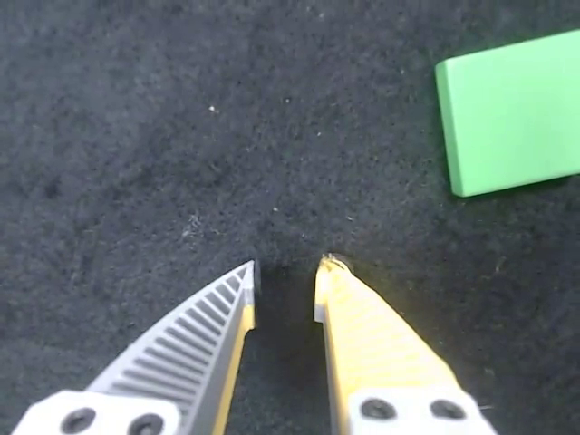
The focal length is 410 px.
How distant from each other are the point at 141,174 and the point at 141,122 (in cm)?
1.4

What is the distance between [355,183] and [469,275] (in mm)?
44

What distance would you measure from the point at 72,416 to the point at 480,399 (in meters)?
0.12

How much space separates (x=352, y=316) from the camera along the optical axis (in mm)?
99

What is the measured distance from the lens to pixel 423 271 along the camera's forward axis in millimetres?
122

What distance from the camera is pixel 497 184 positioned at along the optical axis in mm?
105

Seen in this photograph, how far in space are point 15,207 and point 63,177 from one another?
0.02 metres

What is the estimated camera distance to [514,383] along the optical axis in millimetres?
130

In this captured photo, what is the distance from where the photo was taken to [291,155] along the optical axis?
115 mm

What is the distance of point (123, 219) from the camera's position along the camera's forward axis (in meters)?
0.12

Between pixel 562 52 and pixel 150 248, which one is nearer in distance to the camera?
pixel 562 52

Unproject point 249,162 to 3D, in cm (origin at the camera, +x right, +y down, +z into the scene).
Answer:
(-0.9, -1.4, 11.6)

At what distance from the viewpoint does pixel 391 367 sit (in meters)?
0.08

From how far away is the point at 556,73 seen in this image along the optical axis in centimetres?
10.0

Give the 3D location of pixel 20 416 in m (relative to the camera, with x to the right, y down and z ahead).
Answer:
(-0.085, 0.067, 0.134)

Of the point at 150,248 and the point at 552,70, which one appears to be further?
the point at 150,248

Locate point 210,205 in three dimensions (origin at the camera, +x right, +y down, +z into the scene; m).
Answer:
(-0.020, -0.002, 0.119)

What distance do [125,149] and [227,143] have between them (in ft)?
0.09

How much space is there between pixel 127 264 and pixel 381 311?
0.07 m

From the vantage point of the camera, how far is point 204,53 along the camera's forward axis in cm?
11.0
